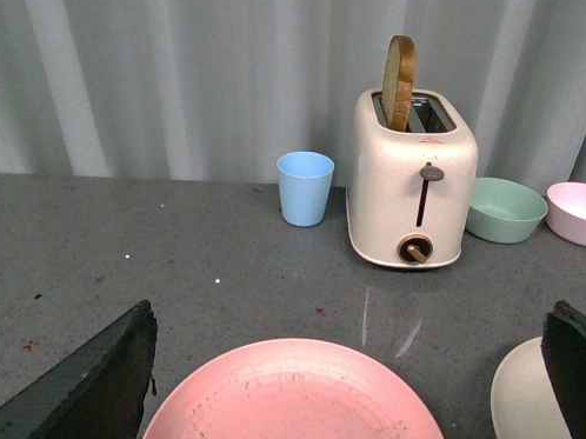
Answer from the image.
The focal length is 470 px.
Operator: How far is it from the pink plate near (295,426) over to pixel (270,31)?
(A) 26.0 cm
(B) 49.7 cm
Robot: (B) 49.7 cm
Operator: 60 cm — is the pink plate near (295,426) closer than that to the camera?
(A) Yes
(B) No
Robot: (A) Yes
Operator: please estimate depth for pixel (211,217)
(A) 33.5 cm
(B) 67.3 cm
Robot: (B) 67.3 cm
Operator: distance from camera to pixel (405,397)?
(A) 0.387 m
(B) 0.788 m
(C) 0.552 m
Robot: (A) 0.387 m
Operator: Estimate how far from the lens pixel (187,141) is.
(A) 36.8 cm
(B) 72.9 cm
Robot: (B) 72.9 cm
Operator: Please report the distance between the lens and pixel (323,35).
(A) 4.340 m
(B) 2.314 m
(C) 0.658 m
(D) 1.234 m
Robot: (C) 0.658 m
